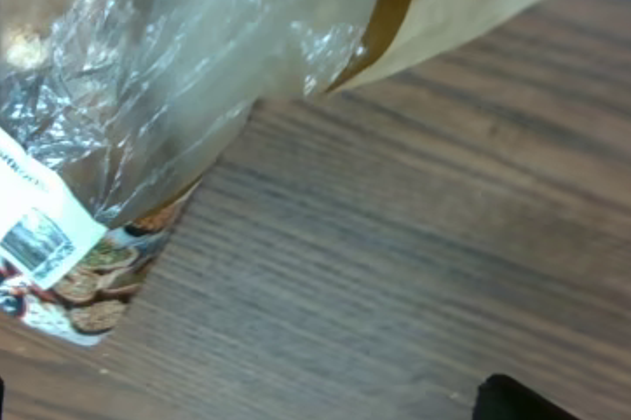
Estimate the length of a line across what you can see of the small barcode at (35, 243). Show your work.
Real size ≈ 1.5 cm
Edge pixels: (16, 223), (60, 268)
Apparent size = √((60 − 16)² + (268 − 223)²) = 63 px
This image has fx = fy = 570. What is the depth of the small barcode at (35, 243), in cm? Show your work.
Distance from the camera = focal length × real size ÷ apparent size = 570 × 1.5 ÷ 63 = 13.6 cm
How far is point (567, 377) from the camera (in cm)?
14.4
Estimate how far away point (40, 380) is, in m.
0.202
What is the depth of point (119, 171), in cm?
12.3
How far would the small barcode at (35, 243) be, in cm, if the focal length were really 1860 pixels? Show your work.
Distance from the camera = focal length × real size ÷ apparent size = 1860 × 1.5 ÷ 63 = 44.3 cm
